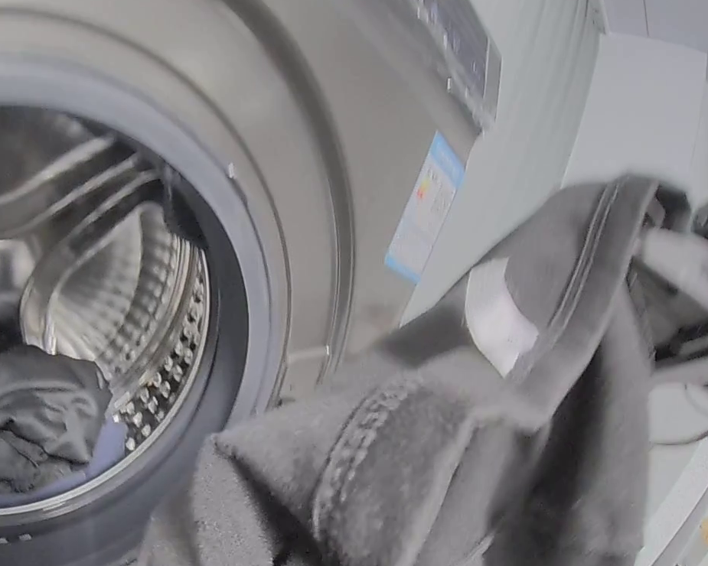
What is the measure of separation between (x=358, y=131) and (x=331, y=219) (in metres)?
0.06

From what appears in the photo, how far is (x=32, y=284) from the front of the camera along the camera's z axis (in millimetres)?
351

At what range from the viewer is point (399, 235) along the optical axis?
1.095 feet

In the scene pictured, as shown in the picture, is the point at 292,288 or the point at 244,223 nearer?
the point at 244,223

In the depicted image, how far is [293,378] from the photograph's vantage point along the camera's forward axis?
0.997 ft

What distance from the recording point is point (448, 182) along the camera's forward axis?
36.6cm

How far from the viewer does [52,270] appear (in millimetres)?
371

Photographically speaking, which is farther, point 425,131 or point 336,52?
point 425,131

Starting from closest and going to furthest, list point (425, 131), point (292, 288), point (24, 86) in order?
point (24, 86) < point (292, 288) < point (425, 131)

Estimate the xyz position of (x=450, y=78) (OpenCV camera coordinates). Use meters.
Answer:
(0.078, -0.158, 0.308)

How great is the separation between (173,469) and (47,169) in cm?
34.6

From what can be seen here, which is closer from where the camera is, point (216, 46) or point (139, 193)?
point (216, 46)

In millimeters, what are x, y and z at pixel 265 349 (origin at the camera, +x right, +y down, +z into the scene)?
(-60, 45, 264)

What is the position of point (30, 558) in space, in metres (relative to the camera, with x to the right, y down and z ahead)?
(-0.227, 0.189, 0.173)

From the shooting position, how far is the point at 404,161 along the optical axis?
30.9cm

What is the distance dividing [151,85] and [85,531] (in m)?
0.31

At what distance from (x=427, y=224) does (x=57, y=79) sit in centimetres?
29.3

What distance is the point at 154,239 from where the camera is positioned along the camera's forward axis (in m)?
0.50

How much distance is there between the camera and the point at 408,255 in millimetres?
354

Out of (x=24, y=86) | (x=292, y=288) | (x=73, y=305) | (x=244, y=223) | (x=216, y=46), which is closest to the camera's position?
(x=24, y=86)

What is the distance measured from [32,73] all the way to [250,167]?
0.12 metres

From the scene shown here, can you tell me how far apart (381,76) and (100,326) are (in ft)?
1.39

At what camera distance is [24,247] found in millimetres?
341
